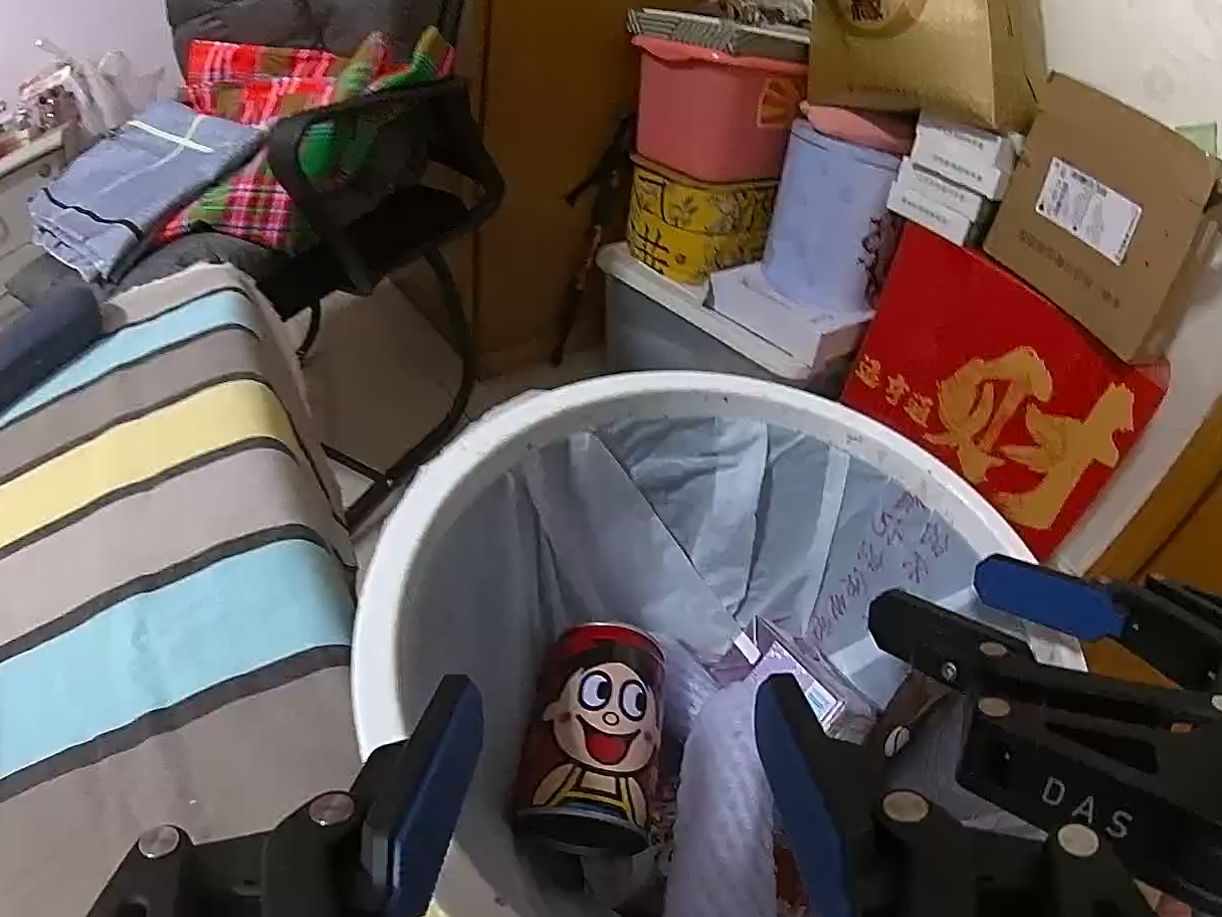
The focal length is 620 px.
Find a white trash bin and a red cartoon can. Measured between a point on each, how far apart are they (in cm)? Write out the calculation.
White trash bin: at (481, 565), depth ≈ 20.3 cm
Red cartoon can: at (588, 769), depth ≈ 20.0 cm
Difference across the image ≈ 7.8 cm
Depth difference = 20.3 - 20.0 = 0.3 cm
Distance = sqrt(difference across the image^2 + depth difference^2) = sqrt(7.8^2 + 0.3^2) = 7.8 cm
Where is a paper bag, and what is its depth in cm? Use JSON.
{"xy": [911, 42], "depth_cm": 47.5}
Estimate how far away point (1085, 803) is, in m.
0.078
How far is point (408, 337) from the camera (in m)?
1.114
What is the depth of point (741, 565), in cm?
30.3
